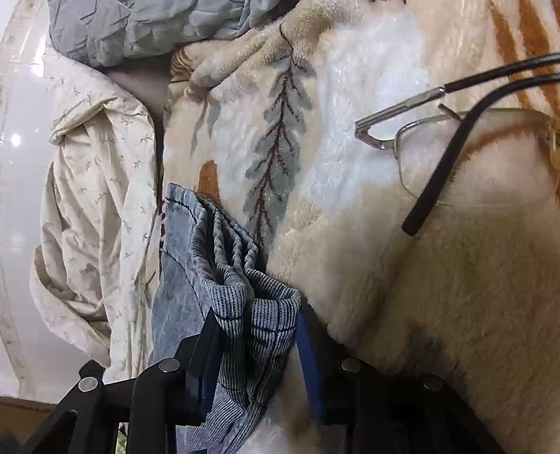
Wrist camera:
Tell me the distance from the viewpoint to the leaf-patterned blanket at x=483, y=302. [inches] 2.2 in
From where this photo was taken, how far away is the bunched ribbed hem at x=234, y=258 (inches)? 5.5 in
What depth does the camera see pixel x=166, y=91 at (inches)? 14.9 in
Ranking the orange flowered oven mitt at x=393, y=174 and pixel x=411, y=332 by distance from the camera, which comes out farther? I don't see the orange flowered oven mitt anywhere in the frame.
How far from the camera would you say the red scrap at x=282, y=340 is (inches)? I don't see the red scrap anywhere in the frame.
